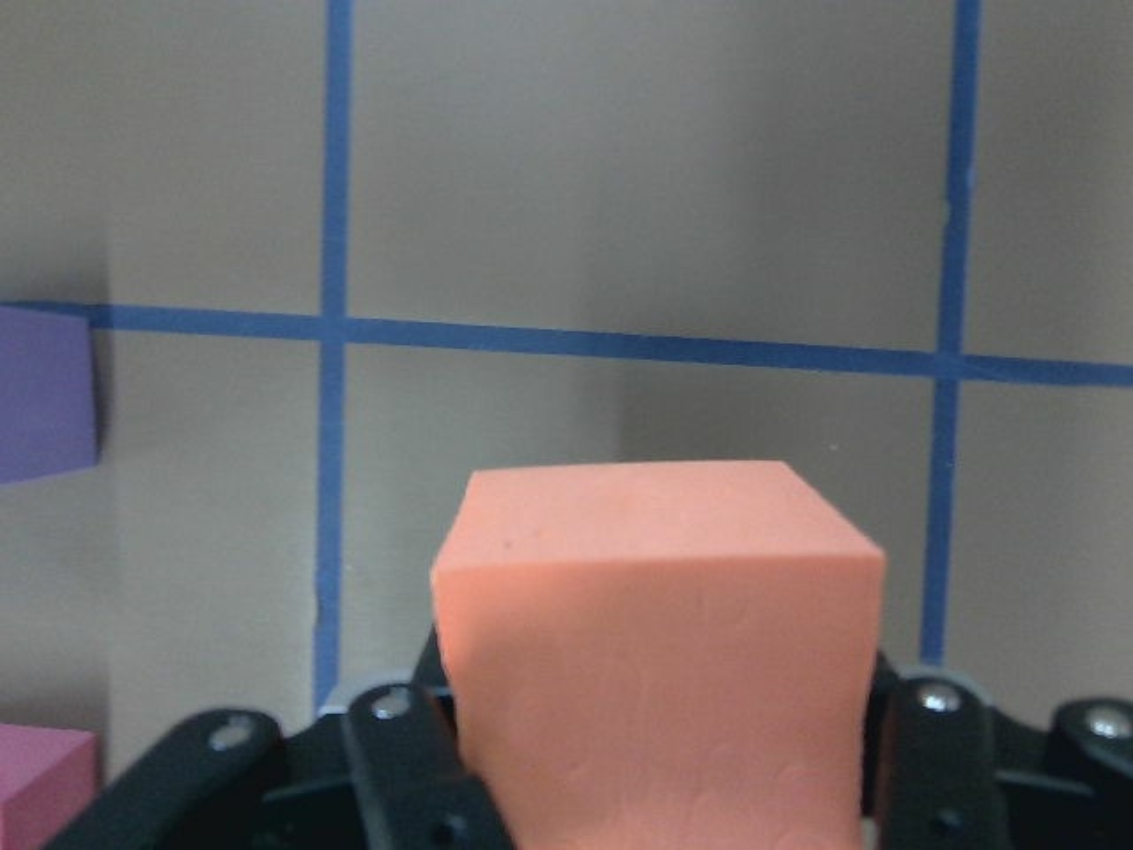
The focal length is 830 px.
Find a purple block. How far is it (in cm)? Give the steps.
Position in the image: (45, 346)
Opposite edges: (48, 314), (48, 473)
Size in the image = 473 - 314 = 159 px
Actual size ≈ 5.8 cm
Distance from the camera = focal length × actual size / size in the image = 830 × 5.8 / 159 = 30.3 cm
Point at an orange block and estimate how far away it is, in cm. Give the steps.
Position in the image: (659, 627)
Opposite edges: (443, 656), (873, 656)
Size in the image = 873 - 443 = 430 px
Actual size ≈ 6.1 cm
Distance from the camera = focal length × actual size / size in the image = 830 × 6.1 / 430 = 11.8 cm
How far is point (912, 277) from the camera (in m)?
0.322
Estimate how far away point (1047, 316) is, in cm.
32.2
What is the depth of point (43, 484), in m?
0.328
